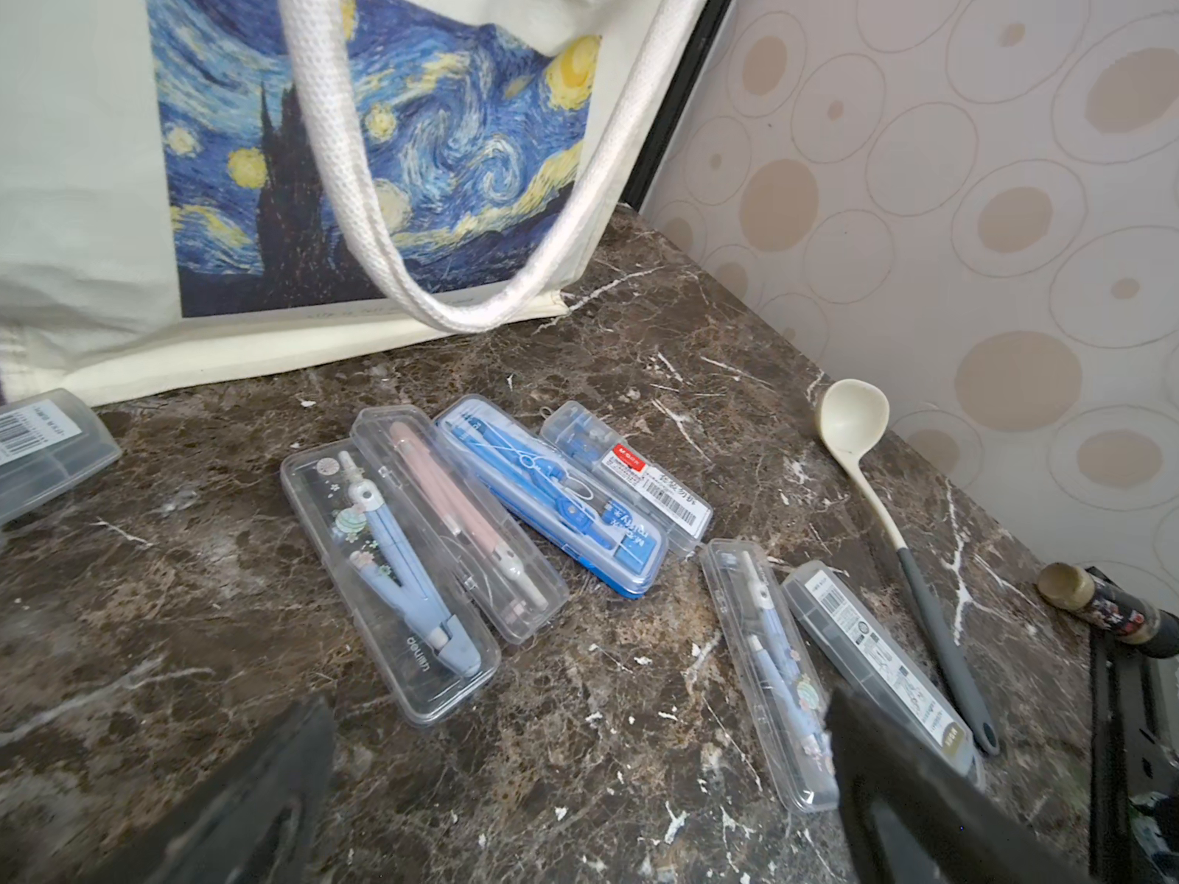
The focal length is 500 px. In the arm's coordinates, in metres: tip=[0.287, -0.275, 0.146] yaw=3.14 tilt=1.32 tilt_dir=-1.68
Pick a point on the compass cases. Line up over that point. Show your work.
Compass cases: pixel (390, 566)
Going straight down, the gripper lands at: (441, 860)
Offset right in the picture ≈ -0.047 m
Offset up in the picture ≈ 0.099 m
Picture right, in the arm's axes = (cos(yaw), sin(yaw)) = (cos(3.14), sin(3.14)) = (-1.000, 0.002)
Picture up, in the arm's axes = (-sin(yaw), cos(yaw)) = (-0.002, -1.000)
Move = offset right * picture right + offset up * picture up = -0.047 * (-1.000, 0.002) + 0.099 * (-0.002, -1.000) = (0.047, -0.099) m
New position = tip + move = (0.287, -0.275) + (0.047, -0.099) = (0.334, -0.374) m
Length of the move = sqrt(0.047^2 + (-0.099)^2) = 0.110 m
Lined up before moving (within 0.02 m)? 0.110 >= 0.02, so no
